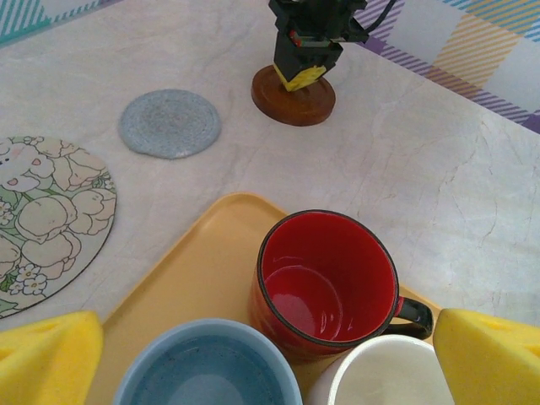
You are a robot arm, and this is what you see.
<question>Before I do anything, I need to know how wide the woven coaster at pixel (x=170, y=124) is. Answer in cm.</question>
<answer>10.7 cm</answer>
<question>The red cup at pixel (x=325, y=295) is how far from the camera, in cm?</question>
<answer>27.4 cm</answer>
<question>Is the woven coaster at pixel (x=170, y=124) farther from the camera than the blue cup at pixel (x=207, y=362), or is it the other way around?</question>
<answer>the woven coaster</answer>
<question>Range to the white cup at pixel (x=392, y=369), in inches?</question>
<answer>7.6 in</answer>
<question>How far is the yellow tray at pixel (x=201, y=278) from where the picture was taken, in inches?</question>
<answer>10.8 in</answer>
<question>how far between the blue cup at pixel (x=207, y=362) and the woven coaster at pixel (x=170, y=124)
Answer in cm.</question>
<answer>24.7 cm</answer>
